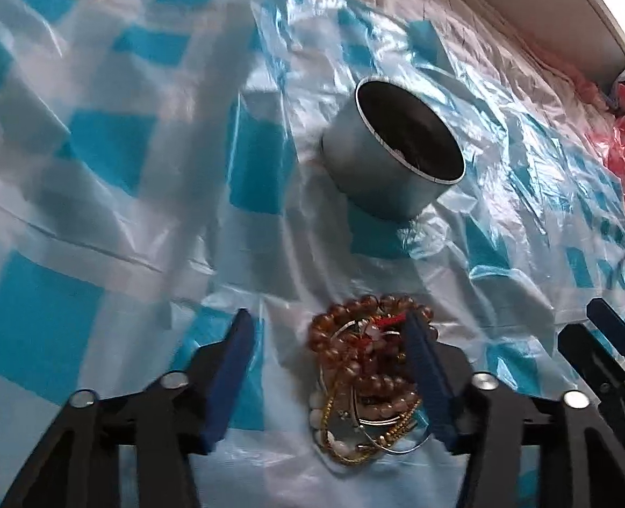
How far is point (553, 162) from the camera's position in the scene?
0.441 meters

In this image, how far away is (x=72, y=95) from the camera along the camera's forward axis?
0.479 ft

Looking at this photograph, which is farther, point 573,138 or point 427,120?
point 573,138

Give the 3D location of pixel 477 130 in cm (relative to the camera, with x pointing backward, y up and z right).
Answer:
(-35.6, 15.2, 20.6)

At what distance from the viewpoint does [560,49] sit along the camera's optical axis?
0.824 meters

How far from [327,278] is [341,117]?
109 millimetres

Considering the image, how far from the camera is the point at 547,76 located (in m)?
0.803

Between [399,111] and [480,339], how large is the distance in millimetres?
187

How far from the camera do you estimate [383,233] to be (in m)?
0.218

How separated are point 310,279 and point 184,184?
0.084 meters

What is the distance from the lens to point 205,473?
0.107 metres

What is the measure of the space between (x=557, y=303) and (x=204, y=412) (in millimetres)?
353

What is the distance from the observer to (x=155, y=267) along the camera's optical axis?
5.33 inches

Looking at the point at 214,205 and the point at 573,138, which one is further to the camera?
the point at 573,138

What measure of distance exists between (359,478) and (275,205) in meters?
0.148

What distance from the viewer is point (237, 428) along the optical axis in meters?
0.123

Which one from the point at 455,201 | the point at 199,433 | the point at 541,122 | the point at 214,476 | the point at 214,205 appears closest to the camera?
the point at 199,433

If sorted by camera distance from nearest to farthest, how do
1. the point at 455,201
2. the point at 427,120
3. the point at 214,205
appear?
1. the point at 214,205
2. the point at 427,120
3. the point at 455,201

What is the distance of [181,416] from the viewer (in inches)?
2.70

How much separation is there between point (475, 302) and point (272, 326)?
15.7cm

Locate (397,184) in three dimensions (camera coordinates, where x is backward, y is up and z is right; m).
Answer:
(-0.196, 0.043, 0.052)

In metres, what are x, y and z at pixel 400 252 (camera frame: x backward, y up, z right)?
(-0.214, 0.000, 0.058)

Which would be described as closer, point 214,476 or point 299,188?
point 214,476
